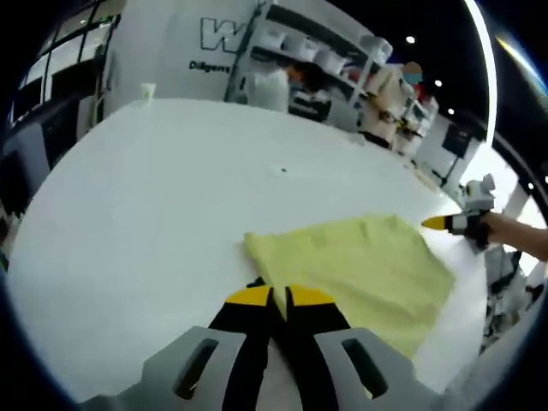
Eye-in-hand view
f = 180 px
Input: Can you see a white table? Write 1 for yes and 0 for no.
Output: 1
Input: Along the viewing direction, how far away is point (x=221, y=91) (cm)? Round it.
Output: 186
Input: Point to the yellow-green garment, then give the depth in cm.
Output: (x=360, y=265), 21 cm
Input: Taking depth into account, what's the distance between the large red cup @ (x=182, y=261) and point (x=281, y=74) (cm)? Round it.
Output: large red cup not visible
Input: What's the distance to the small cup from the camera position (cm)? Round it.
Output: 44
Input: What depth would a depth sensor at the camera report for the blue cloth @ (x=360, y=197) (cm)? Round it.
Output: not found
